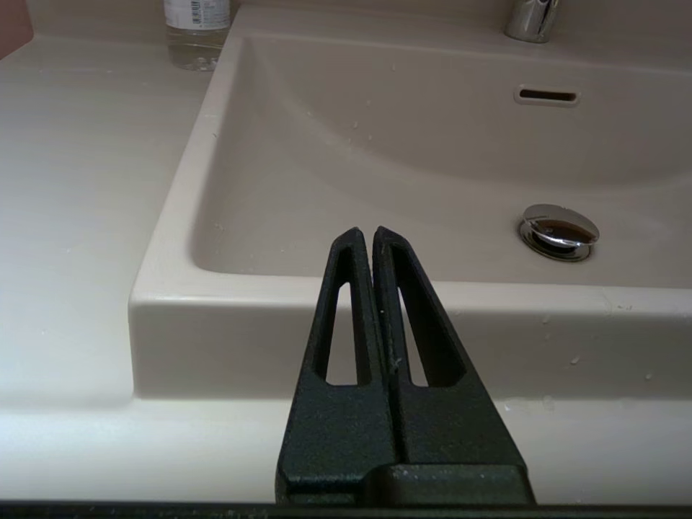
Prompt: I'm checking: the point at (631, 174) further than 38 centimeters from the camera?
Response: Yes

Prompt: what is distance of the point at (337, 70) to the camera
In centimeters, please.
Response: 44.8 centimeters

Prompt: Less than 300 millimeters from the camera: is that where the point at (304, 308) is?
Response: Yes

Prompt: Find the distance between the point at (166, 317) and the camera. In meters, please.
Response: 0.168 meters

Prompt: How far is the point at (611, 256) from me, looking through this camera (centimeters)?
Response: 43.9 centimeters

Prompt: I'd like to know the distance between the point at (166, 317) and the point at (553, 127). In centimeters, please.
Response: 46.2 centimeters

